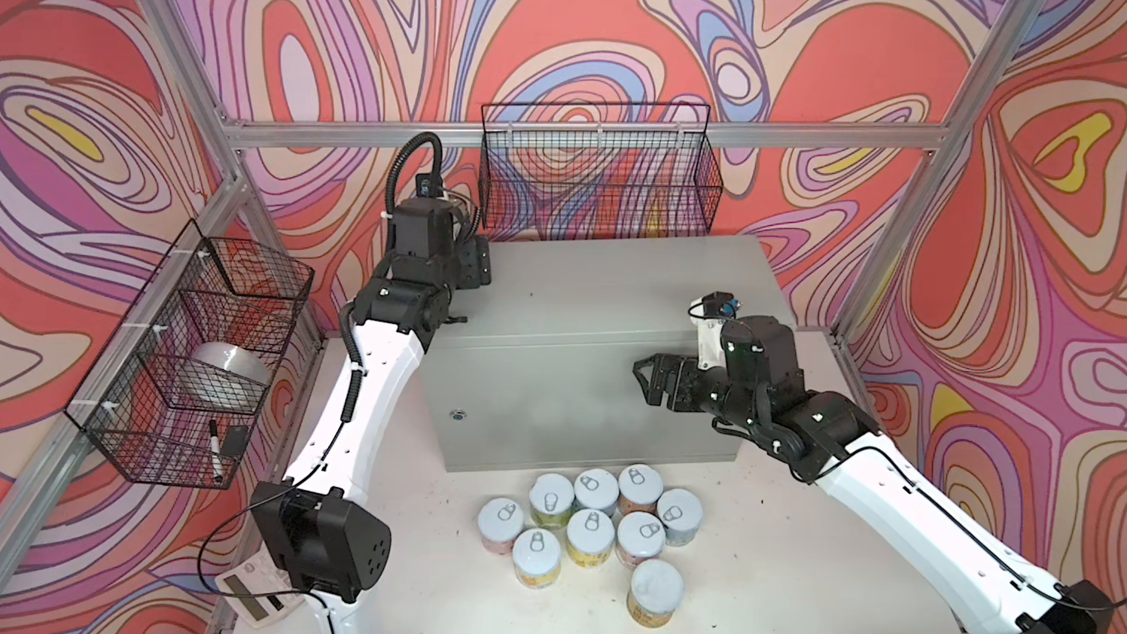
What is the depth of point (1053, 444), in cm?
74.1
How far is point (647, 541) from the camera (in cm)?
86.9
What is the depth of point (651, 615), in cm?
79.2
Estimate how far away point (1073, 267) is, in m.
0.71
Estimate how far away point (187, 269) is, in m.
0.78
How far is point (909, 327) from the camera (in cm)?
105.8
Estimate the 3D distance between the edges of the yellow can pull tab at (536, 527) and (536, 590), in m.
0.10
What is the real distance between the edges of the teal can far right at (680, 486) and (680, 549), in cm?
10.2
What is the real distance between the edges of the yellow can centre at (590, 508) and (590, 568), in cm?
9.1
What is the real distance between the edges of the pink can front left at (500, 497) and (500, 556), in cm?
9.3
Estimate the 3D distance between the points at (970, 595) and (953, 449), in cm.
63.3
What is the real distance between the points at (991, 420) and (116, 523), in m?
1.25
